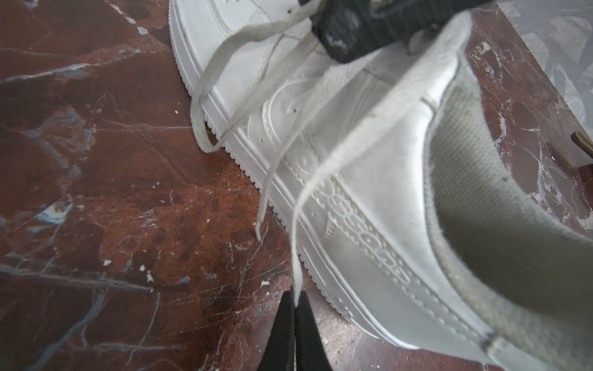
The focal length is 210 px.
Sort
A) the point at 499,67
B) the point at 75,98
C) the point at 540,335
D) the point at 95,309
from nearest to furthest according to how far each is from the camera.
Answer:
the point at 540,335 < the point at 95,309 < the point at 75,98 < the point at 499,67

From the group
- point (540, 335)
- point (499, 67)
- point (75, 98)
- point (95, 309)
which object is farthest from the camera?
point (499, 67)

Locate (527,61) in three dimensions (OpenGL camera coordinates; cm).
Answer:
(45.1, 22.3, -40.4)

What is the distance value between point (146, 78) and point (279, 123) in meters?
0.107

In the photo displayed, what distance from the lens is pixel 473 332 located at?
64 mm

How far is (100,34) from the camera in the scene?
13.3cm

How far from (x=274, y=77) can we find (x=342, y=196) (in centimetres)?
5.8

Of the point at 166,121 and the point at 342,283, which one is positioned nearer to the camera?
the point at 342,283

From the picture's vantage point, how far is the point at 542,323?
0.061 meters

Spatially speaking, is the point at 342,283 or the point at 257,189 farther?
the point at 257,189

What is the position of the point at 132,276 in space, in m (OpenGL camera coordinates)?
(-0.082, -0.043, -0.105)

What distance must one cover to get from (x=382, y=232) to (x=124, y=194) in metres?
0.131

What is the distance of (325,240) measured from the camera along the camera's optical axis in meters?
0.097

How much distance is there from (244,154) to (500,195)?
12.5 cm

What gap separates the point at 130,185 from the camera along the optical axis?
0.115m

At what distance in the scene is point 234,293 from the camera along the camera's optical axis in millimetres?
118

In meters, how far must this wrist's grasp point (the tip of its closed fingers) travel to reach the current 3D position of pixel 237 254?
0.047

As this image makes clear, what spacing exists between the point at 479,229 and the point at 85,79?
0.227 metres

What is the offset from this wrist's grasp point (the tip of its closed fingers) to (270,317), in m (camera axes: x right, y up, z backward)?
(-0.014, -0.021, -0.027)

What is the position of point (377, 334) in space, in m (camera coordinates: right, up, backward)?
(0.043, -0.073, -0.109)

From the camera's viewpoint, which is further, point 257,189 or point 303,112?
point 257,189

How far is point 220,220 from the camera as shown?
12.7 cm

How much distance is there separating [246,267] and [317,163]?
7.8cm

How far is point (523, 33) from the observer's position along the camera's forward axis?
478 millimetres

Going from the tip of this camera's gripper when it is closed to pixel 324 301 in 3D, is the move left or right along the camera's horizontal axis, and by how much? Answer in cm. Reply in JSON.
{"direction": "right", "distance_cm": 2.0}

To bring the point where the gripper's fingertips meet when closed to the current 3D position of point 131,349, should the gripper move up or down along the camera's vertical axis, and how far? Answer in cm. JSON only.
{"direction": "down", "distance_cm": 2.1}

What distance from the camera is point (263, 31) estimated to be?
10.0cm
